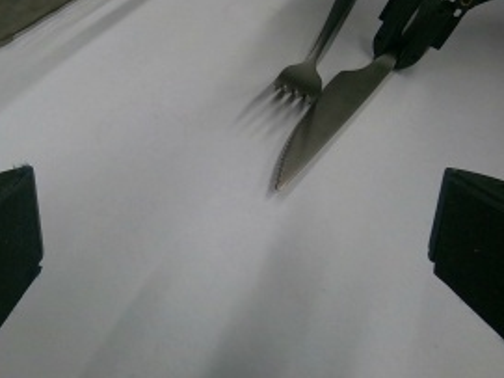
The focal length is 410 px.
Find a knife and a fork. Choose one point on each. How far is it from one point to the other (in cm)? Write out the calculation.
Knife: at (354, 84), depth ≈ 22.3 cm
Fork: at (298, 81), depth ≈ 21.7 cm
Difference in the image plane ≈ 3.3 cm
Depth difference = 22.3 - 21.7 = 0.6 cm
Straight-line distance = sqrt(difference in the image plane^2 + depth difference^2) = sqrt(3.3^2 + 0.6^2) = 3.4 cm
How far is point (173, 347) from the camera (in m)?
0.129
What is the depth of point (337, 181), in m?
0.181
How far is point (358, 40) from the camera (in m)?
0.255
